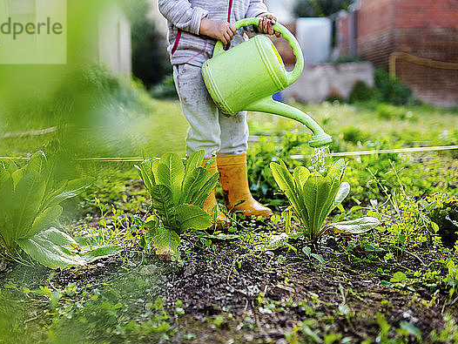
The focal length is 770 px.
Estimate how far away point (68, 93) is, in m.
1.11
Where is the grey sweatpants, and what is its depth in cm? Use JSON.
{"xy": [207, 117], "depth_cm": 246.9}
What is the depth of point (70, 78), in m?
1.10
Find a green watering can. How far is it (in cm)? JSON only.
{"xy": [257, 78], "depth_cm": 235.8}
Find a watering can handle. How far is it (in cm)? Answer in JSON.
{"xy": [285, 35], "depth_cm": 236.2}
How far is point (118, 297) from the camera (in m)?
1.94
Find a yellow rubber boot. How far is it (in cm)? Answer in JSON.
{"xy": [212, 202], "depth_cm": 247.5}
